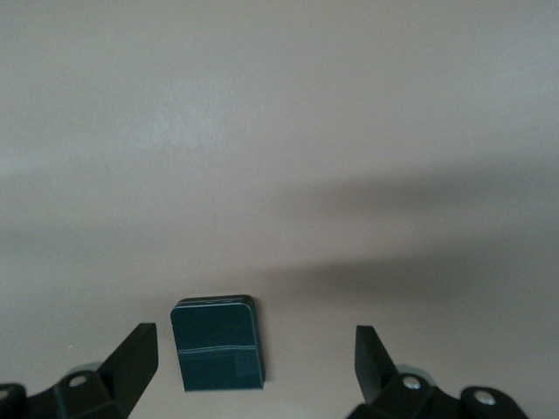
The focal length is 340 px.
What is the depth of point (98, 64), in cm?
27.5
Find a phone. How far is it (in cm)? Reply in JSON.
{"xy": [214, 327], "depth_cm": 28.8}
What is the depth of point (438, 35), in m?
0.248
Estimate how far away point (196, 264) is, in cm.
29.7
